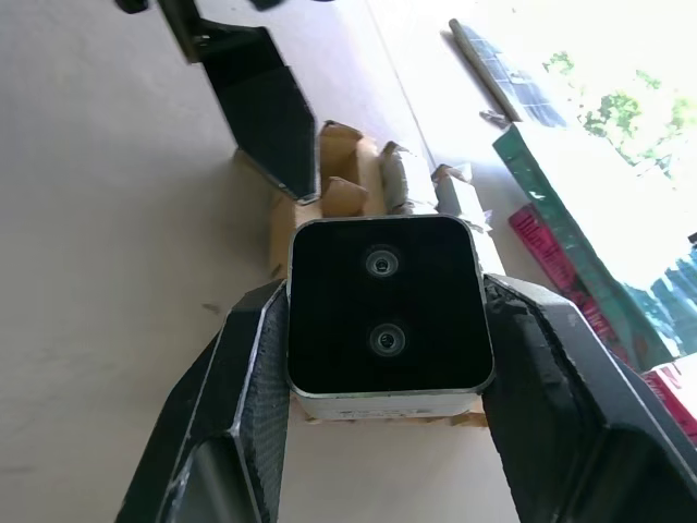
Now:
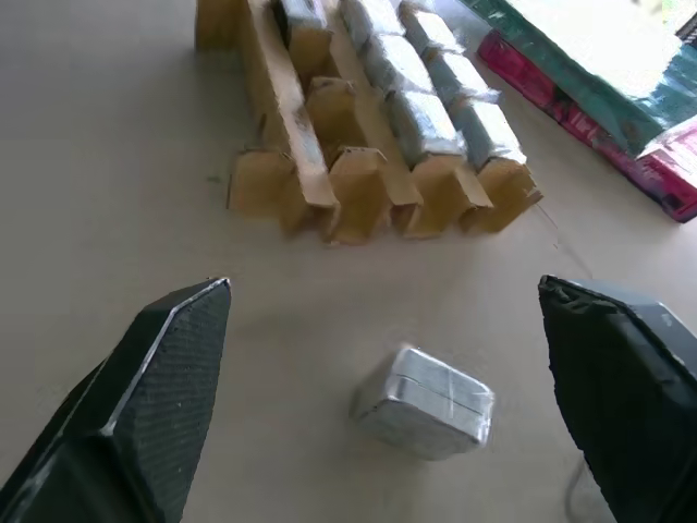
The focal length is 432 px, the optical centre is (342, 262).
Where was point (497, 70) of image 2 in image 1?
[524, 239]
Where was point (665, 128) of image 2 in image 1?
[677, 357]
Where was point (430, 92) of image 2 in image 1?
hidden
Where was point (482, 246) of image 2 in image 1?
[466, 441]
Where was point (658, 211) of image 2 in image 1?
hidden
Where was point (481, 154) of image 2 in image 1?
hidden
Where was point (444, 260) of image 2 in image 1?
[423, 452]
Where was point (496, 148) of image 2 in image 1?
hidden
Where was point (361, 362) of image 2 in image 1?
out of view
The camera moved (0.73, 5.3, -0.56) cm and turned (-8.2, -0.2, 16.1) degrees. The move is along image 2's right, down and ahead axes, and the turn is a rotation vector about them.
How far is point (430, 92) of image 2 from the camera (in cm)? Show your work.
Match in image 1: hidden, so can't triangulate
Depth by eye ≈ 24.0 cm
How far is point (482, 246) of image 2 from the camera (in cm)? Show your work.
Match in image 1: (466, 441)
Lens distortion: small
Corrected for the turn = (466, 441) rotated by (8.2, 0.2, -16.1) degrees = (497, 334)
Parallax in y = 334 − 246 = 88 px
Pixels from centre = 334 − 262 = 72 px
Depth = (focal length × move down − pixels from centre × move ahead) ÷ parallax = (432 × 5.3 − 72 × (-0.56)) ÷ 88 = (2289.6 − (-40.32)) ÷ 88 = 2329.92 ÷ 88 = 26.5 cm
